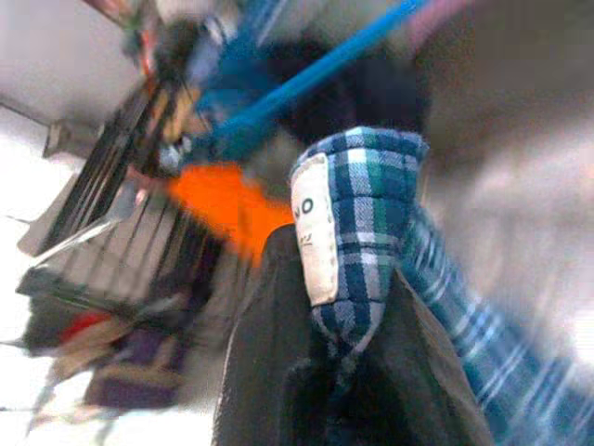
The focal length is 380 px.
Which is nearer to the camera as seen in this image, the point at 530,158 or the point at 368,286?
the point at 368,286

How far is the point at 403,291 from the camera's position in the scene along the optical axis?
2.64 inches

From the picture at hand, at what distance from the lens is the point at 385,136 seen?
67 mm

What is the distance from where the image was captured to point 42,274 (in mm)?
1017

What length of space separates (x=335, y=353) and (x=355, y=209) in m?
0.02

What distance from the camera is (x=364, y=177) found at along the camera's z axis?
2.54 inches

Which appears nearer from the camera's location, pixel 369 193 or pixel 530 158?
pixel 369 193

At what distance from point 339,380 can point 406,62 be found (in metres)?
0.95

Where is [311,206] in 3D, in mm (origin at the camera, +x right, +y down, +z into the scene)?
(2, -3, 67)

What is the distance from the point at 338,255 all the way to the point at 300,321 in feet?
0.04

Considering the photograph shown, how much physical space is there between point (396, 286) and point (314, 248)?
0.02 m

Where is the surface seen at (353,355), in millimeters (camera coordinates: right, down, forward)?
(9, 21, 60)

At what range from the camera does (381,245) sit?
0.06 meters

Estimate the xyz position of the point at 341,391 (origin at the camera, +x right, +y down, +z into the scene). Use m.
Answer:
(0.007, 0.028, 0.061)

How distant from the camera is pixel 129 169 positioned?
2.068 ft

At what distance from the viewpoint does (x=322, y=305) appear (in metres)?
0.06

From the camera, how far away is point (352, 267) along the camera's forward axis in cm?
6.2

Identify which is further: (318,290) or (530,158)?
(530,158)

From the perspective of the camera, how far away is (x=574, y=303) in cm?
76.3
